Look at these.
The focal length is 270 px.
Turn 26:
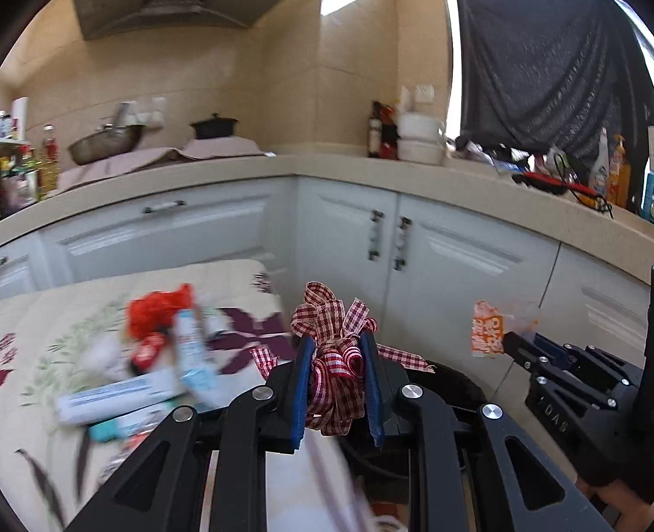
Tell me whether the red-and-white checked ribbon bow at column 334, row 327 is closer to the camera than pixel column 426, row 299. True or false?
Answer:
True
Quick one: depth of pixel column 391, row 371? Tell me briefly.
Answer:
About 0.088 m from the camera.
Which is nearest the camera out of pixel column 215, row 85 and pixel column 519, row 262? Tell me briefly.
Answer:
Pixel column 519, row 262 is the nearer one.
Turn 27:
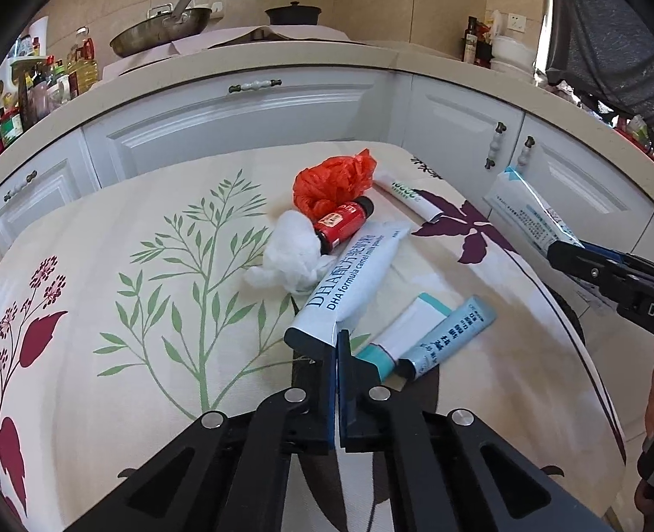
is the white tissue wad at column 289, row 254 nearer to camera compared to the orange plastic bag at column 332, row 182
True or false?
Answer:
True
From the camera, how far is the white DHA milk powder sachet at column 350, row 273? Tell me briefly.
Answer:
Somewhere near 0.141 m.
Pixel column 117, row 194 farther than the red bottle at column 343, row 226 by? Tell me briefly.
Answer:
Close to 0.095 m.
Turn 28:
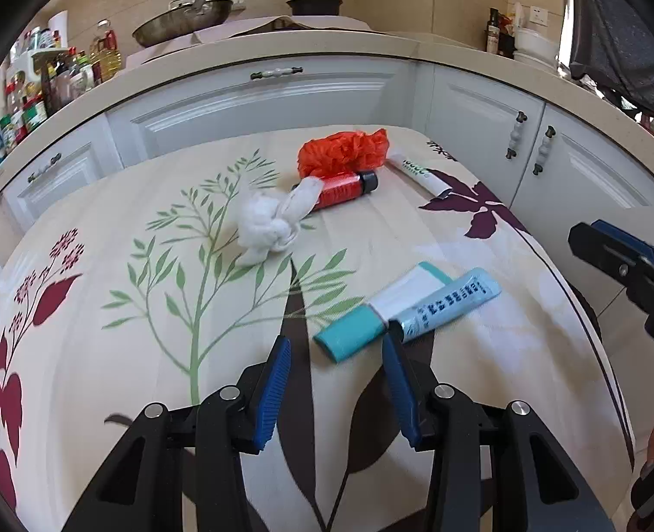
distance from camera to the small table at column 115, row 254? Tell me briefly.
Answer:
Roughly 0.183 m from the viewpoint.
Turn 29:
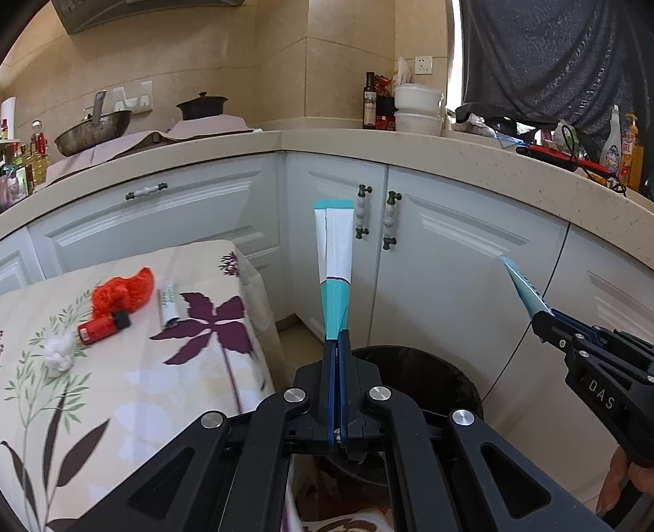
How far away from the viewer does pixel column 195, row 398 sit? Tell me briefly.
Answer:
Maybe 0.171 m.
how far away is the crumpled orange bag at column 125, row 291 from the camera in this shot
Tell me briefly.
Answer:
It's about 0.237 m away.
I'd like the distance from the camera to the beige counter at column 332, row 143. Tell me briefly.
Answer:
Somewhere near 0.551 m.
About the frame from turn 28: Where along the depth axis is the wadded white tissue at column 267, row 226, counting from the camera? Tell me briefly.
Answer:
Roughly 0.151 m from the viewpoint.
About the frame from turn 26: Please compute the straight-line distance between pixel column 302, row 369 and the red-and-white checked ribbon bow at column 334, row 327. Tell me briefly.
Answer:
~0.039 m
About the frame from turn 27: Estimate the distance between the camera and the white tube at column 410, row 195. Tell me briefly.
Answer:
I'd say 0.239 m.
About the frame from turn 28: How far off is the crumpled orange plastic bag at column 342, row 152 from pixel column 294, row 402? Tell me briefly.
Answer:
Roughly 0.183 m.
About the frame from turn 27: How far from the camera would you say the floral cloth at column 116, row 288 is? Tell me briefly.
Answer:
That's 0.163 m.
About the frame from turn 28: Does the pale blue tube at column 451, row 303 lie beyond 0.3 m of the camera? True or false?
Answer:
False
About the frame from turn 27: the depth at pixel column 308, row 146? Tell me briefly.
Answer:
Roughly 0.363 m from the viewpoint.
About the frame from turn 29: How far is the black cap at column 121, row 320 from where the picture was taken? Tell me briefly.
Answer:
Roughly 0.225 m.
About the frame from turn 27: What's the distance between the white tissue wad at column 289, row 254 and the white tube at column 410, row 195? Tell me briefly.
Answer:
Best guess: 0.148 m.
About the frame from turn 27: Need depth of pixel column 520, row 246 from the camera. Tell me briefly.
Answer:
Close to 0.511 m.
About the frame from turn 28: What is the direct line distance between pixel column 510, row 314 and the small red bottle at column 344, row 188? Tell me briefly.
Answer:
My estimate is 0.150 m.
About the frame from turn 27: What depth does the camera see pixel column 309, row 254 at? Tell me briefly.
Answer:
Pixel column 309, row 254 sits about 0.151 m away.
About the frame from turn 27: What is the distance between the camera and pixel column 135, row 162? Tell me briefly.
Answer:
0.437 m, roughly.
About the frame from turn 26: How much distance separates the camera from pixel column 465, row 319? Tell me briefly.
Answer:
The depth is 0.473 m.
